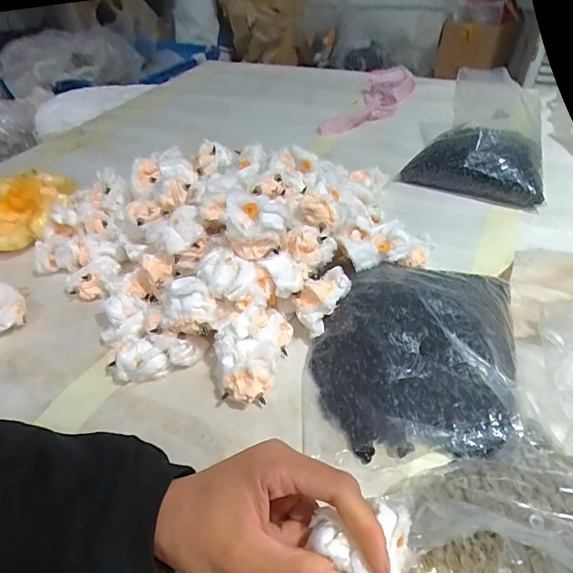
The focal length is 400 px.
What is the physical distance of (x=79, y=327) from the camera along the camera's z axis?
17.49 inches

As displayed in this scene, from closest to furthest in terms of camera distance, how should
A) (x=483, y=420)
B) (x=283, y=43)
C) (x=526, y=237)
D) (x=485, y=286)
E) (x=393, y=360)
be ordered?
1. (x=483, y=420)
2. (x=393, y=360)
3. (x=485, y=286)
4. (x=526, y=237)
5. (x=283, y=43)

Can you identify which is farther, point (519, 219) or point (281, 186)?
point (519, 219)

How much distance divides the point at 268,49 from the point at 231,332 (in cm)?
235.6

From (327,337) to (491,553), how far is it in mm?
205

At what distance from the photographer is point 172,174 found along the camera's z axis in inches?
18.76

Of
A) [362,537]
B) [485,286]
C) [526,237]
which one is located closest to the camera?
[362,537]

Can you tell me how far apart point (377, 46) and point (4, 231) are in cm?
213.6

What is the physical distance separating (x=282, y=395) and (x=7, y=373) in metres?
0.27

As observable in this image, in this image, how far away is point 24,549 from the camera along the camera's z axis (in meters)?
0.24

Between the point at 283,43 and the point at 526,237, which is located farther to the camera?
the point at 283,43

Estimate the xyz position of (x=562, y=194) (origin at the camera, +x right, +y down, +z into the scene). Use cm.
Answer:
(38.7, -13.0, 55.8)

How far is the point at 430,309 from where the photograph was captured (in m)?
0.38

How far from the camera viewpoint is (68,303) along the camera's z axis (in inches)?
18.60

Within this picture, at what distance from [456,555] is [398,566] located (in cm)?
7.4

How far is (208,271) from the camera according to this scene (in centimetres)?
37.6

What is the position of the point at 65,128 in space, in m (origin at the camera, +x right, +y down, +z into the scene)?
(-0.495, -0.353, 0.888)

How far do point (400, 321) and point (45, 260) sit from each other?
0.43m

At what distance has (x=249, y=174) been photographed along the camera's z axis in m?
0.48

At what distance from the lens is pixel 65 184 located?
580 mm

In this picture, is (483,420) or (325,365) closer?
(483,420)

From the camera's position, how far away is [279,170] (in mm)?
440

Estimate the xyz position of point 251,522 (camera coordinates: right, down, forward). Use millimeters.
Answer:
(-19, 129, 218)
